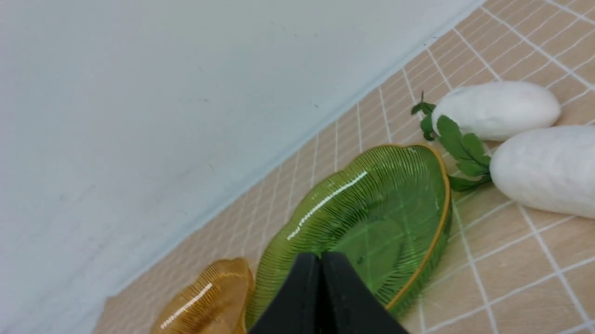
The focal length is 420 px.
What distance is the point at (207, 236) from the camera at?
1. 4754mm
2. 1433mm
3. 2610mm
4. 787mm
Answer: 4.
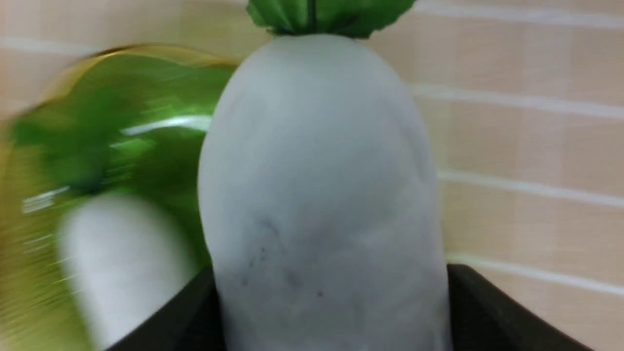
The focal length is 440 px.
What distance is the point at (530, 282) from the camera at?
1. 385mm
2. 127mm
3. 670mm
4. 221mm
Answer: 4.
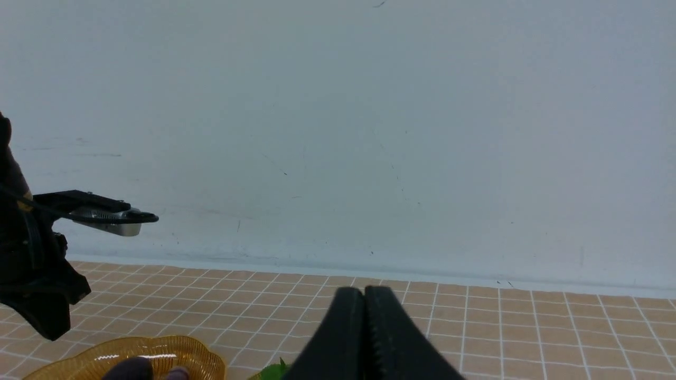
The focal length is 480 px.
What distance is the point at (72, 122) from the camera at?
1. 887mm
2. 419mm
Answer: 1.
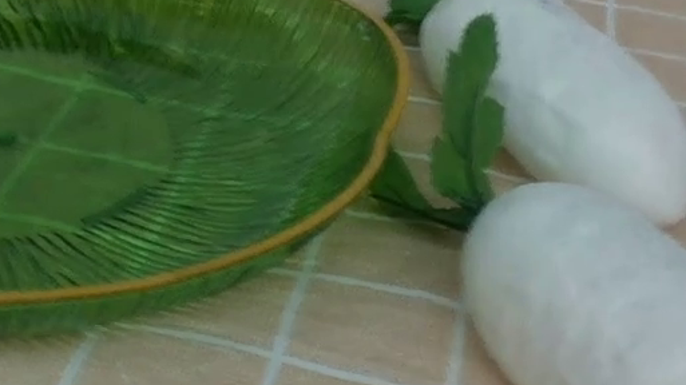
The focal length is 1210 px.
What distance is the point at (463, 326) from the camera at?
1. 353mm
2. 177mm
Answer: 1.
